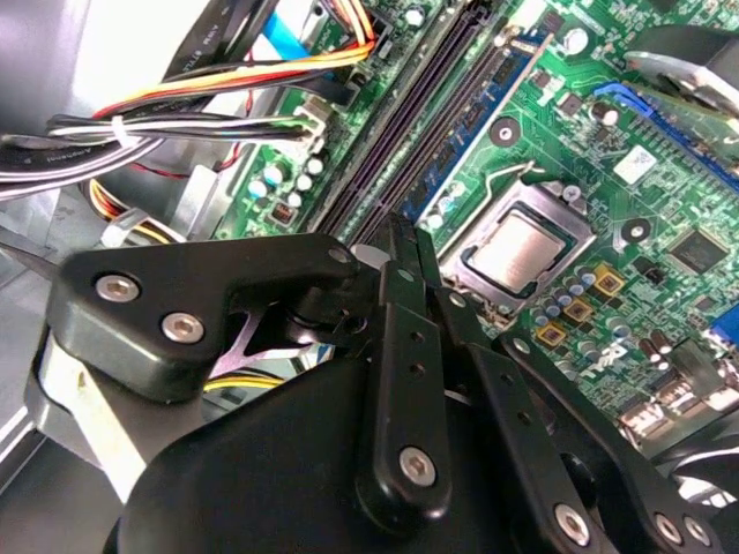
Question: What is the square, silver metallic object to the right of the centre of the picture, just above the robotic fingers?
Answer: It is a computer processor seated in its socket.

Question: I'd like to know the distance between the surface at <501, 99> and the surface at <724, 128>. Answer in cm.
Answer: It comes to 8 centimetres.

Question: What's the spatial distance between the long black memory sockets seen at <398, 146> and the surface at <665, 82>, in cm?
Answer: Somewhere around 9 centimetres.

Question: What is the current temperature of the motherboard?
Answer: Cannot be determined from the photo.

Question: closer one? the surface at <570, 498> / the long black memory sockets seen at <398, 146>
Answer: The surface at <570, 498> is in front.

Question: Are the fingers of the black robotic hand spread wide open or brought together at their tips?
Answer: The fingers are brought together at their tips, so the hand appears to be closed or nearly closed.

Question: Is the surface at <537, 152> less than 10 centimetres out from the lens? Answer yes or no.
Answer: No.

